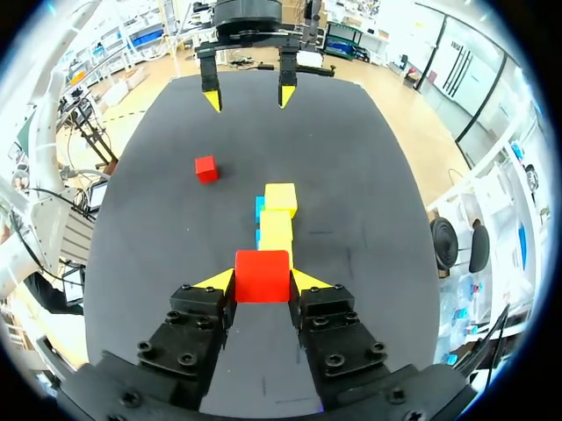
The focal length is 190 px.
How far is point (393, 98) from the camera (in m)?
1.975
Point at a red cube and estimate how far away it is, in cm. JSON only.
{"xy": [205, 166], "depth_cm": 27.5}
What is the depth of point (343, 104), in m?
0.420
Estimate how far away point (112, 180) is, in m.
0.289
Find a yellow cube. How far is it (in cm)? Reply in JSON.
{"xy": [279, 193], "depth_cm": 18.9}
